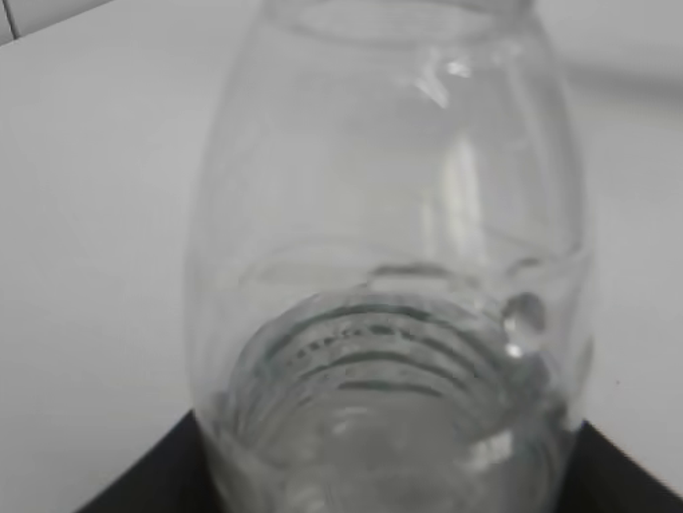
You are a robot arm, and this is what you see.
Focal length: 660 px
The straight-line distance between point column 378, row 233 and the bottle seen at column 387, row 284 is 3 cm.
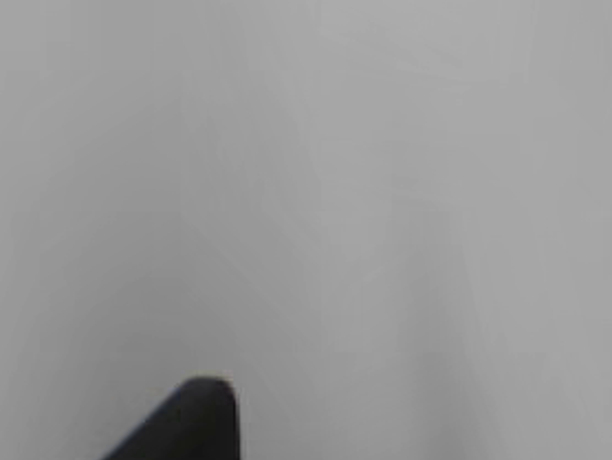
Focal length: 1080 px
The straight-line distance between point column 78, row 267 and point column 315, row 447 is 10 cm.
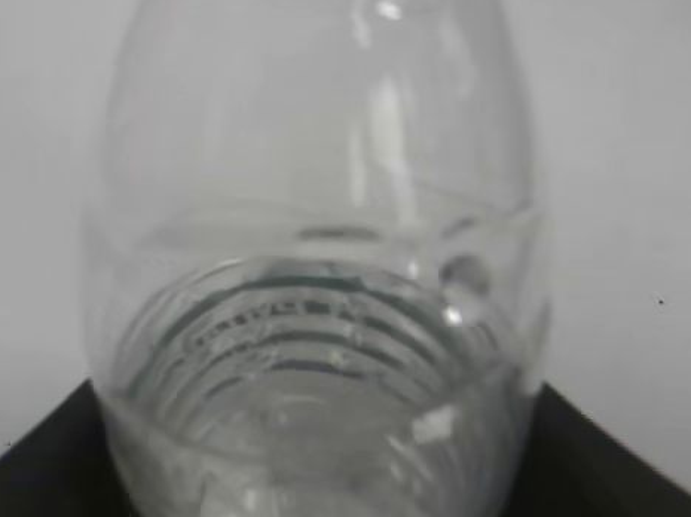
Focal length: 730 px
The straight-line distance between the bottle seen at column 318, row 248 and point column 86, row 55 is 18 cm.
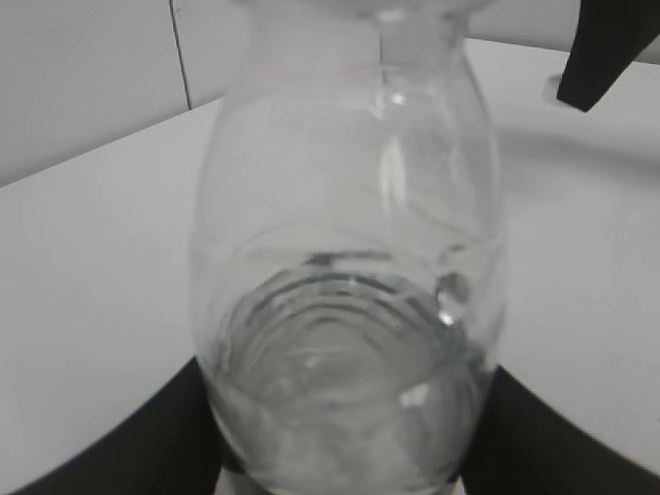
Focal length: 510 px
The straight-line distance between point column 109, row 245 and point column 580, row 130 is 36 cm.
